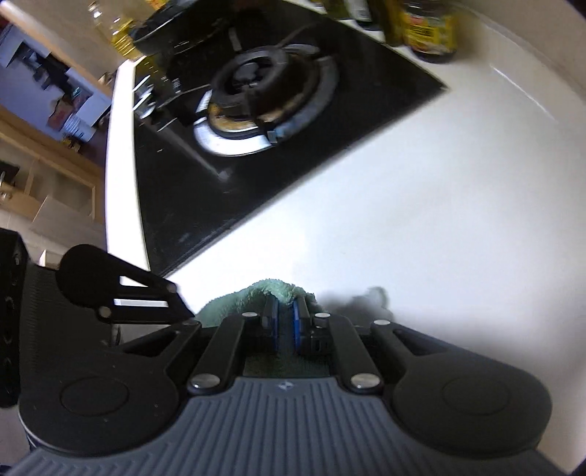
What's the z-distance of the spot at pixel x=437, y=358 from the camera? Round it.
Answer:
about 6 cm
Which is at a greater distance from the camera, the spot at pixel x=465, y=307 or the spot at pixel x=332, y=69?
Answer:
the spot at pixel x=332, y=69
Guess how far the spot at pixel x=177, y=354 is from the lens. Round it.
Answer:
about 6 cm
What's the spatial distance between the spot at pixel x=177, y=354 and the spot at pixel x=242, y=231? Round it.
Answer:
about 23 cm
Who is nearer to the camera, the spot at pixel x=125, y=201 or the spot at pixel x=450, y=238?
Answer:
the spot at pixel x=450, y=238
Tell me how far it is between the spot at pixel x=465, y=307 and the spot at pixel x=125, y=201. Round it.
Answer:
about 47 cm
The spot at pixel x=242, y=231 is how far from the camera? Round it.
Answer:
about 29 cm
